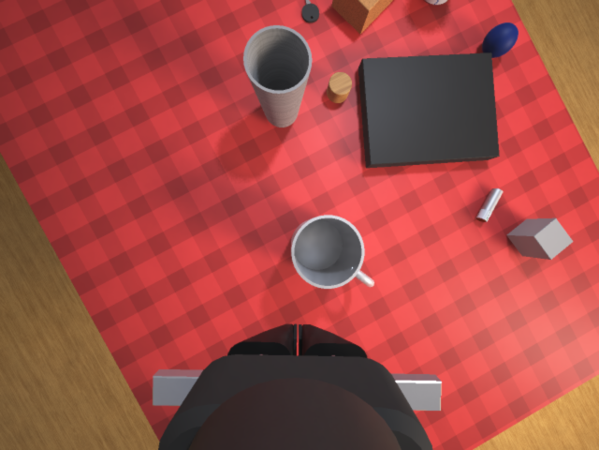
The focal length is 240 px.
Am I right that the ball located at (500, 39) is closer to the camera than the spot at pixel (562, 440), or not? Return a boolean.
True

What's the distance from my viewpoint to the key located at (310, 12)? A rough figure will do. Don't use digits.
Thirteen inches

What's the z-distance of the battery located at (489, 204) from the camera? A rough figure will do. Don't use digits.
Thirteen inches

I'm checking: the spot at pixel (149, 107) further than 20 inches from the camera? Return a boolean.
False

